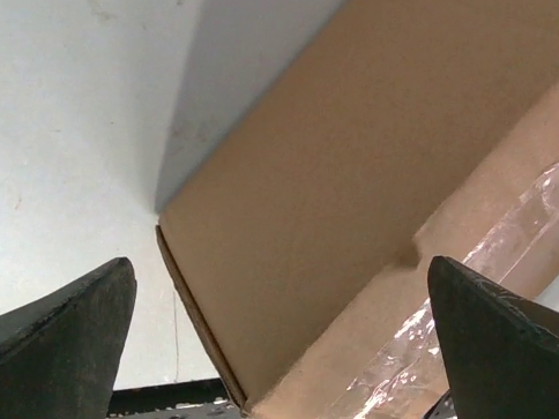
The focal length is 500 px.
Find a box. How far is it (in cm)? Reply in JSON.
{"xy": [453, 135], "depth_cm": 15.8}
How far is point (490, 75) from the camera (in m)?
0.160
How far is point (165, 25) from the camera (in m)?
0.197
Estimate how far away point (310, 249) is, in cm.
17.1
